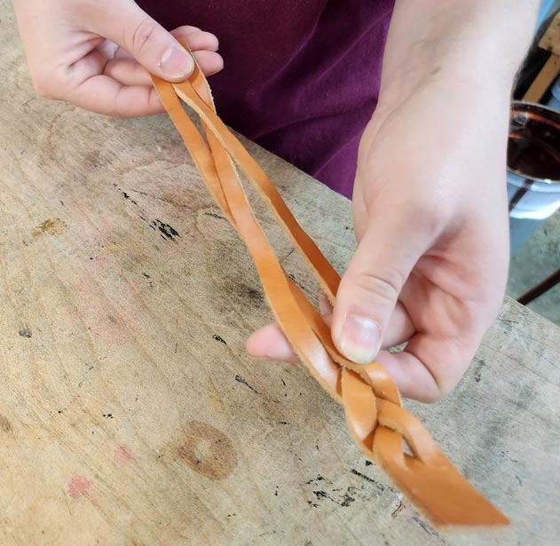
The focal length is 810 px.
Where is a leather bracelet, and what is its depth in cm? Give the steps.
Pixel: (311, 329)
Opposite edges: (155, 77), (453, 525)
Apparent span = √((453 - 155)² + (525 - 77)²) = 538 px
Actual span ≈ 20.5 cm
Depth = focal length × actual span / apparent span = 810 × 20.5 / 538 = 30.9 cm
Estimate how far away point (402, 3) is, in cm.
39.7
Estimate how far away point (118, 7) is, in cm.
39.6
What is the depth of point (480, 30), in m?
0.349
